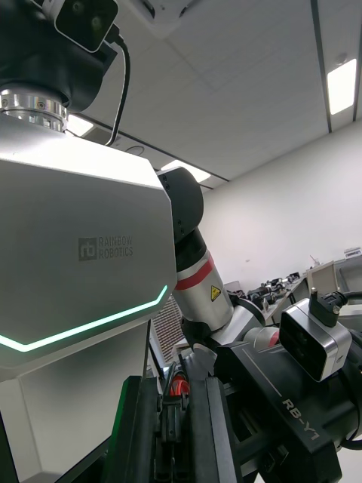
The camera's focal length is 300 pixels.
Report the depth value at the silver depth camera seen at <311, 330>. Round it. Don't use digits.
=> Nineteen centimetres
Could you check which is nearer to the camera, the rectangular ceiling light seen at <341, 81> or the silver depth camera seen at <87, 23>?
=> The silver depth camera
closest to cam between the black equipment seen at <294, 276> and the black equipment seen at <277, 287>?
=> The black equipment seen at <277, 287>
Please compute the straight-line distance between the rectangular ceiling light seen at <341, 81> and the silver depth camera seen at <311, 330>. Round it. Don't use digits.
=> Four hundred twenty-two centimetres
